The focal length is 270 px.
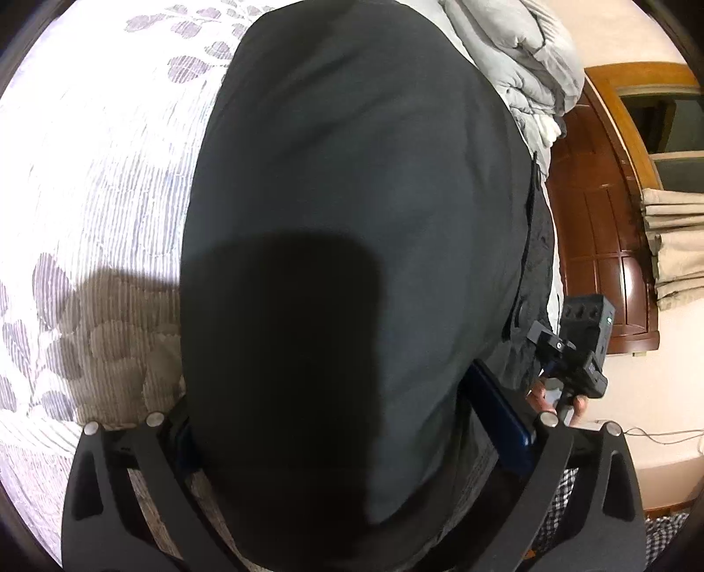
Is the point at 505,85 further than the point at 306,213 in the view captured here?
Yes

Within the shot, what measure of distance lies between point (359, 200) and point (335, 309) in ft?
0.100

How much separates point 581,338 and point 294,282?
0.357 m

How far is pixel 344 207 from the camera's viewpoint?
0.070m

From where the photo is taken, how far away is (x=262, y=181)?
0.067 meters

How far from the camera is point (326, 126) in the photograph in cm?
7.0

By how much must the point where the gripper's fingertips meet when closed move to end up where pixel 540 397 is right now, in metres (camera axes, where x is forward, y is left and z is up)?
(0.121, -0.226, -0.096)

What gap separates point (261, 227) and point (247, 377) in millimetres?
39

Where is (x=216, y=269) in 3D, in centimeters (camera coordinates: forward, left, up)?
(6.6, 3.7, 0.5)

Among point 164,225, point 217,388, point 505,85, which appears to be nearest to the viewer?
point 217,388

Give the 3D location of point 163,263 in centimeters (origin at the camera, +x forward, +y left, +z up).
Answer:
(8.4, 7.3, 1.0)

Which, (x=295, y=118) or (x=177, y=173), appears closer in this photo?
(x=295, y=118)

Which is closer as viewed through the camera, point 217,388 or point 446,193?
point 217,388

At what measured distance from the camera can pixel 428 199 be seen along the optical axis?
0.265 feet

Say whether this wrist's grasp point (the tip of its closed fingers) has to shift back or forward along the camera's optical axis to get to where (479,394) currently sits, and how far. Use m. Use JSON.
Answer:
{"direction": "back", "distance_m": 0.037}

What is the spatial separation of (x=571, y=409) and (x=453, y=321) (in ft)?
0.989

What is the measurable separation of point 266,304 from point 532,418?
0.292ft

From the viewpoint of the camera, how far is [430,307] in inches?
3.17

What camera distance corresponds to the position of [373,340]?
72mm

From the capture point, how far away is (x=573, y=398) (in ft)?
0.721

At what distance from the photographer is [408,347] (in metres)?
0.077

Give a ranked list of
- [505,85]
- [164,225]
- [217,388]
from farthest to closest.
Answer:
[505,85] → [164,225] → [217,388]

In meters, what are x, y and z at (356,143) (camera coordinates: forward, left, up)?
(0.073, -0.001, 0.044)

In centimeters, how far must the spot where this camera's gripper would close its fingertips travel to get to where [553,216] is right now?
139.9

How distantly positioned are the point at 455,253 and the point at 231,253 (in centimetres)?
7.0

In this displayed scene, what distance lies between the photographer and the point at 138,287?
76 mm

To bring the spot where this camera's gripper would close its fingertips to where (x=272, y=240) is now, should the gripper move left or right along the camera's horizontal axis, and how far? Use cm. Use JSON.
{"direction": "left", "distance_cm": 2.1}
